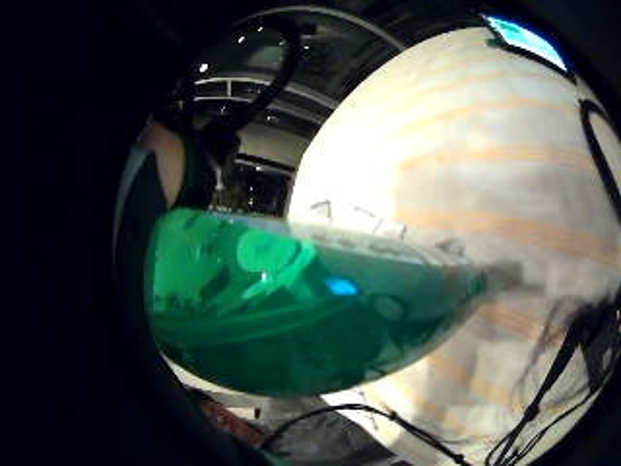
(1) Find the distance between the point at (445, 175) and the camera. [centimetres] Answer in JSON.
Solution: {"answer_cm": 11.9}
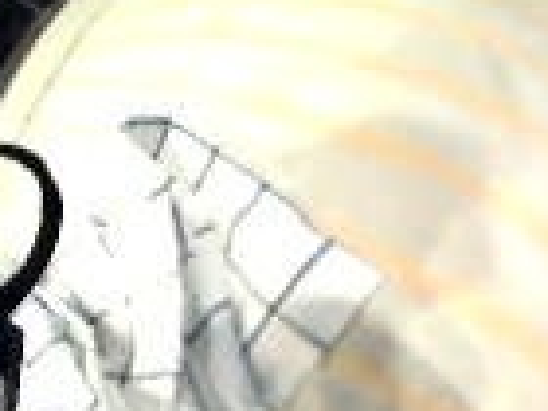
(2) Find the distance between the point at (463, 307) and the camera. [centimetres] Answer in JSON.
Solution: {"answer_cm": 13.8}
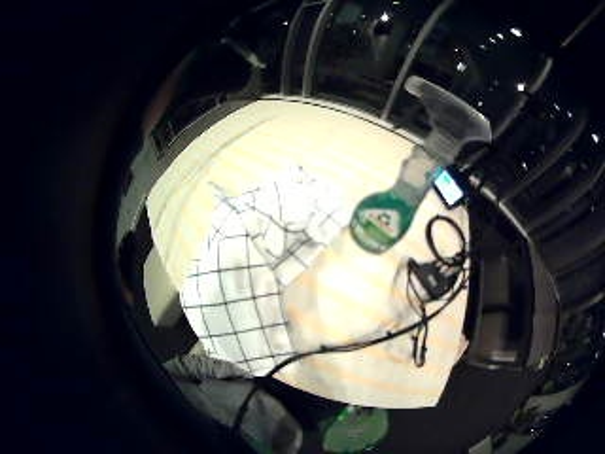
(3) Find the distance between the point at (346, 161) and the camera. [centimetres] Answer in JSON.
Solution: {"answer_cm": 41.3}
